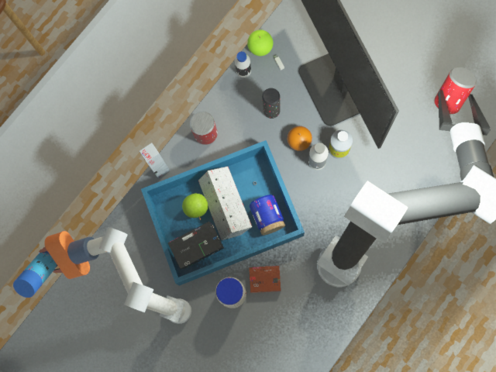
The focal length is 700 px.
depth from camera for pixel [80, 312]
Spell it out.
Two hundred seven centimetres.
What distance is the box at [195, 245] from the camera at? Spell it out.
One hundred ninety-seven centimetres.
what depth is the bottle at [340, 144] at
Spell it out.
Two hundred three centimetres.
I want to know how far the monitor at [346, 73] is from the camera. Spell it out.
One hundred ninety-seven centimetres.
What is the true 3D distance from the bottle at [340, 144] to the box at [195, 245]? Spell it out.
Fifty-one centimetres.
how far away is pixel [91, 292] from the camera in this shot
Spell it out.
Two hundred eight centimetres.
Work out how far pixel [317, 153] is from the camera's viewpoint. Spell it out.
Two hundred one centimetres.
